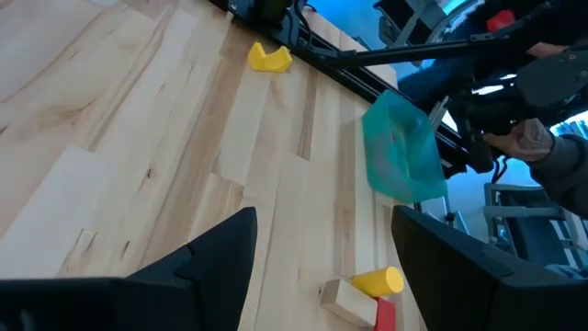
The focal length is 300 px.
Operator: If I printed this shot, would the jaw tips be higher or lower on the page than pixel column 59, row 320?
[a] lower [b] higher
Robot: [b]
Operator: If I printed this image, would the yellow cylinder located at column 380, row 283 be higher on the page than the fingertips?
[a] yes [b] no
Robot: [b]
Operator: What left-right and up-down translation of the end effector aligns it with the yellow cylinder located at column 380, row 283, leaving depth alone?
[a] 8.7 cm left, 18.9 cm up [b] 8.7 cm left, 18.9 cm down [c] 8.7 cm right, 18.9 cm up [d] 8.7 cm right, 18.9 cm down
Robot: [d]
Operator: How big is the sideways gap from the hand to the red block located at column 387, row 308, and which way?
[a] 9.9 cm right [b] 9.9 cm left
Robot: [a]
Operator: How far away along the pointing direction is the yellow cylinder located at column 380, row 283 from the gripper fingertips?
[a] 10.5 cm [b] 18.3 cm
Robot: [b]
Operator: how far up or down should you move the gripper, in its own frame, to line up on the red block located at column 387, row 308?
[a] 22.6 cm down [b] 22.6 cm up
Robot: [a]
